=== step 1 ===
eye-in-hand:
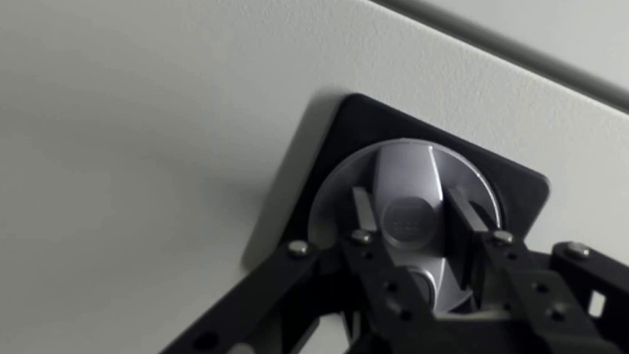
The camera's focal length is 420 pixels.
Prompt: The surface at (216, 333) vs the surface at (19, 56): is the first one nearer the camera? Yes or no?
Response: yes

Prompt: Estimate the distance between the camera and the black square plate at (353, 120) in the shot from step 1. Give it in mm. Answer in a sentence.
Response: The black square plate at (353, 120) in the shot from step 1 sits about 160 mm away.

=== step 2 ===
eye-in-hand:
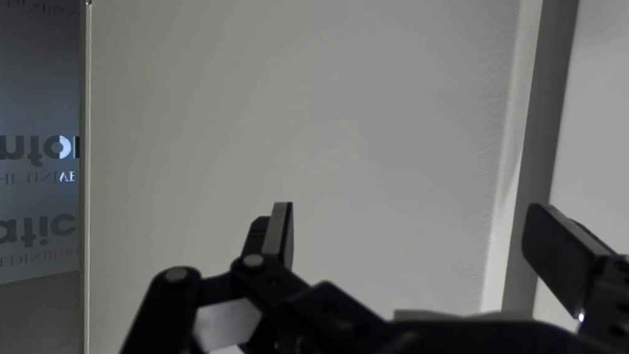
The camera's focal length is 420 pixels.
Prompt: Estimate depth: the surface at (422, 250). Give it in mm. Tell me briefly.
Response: 228 mm, roughly.

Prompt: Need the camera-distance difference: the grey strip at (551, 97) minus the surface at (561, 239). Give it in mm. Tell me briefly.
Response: About 49 mm further away.

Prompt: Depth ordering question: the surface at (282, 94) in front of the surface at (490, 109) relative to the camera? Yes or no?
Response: no

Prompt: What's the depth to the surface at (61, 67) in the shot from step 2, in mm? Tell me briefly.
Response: Its depth is about 1471 mm.

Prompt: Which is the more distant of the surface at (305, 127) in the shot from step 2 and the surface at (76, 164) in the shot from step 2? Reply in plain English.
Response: The surface at (76, 164) in the shot from step 2, by depth.

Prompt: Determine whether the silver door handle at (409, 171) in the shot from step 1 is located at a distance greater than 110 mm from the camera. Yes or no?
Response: yes

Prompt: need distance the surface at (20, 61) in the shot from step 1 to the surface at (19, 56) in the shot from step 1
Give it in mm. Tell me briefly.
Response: Looks like 2 mm.

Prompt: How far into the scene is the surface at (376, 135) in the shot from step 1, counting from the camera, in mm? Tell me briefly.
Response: Roughly 161 mm from the viewpoint.

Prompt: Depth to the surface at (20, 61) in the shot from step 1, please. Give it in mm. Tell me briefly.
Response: Depth: 170 mm.

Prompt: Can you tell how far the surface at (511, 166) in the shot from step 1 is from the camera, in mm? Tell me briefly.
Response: Approximately 158 mm.

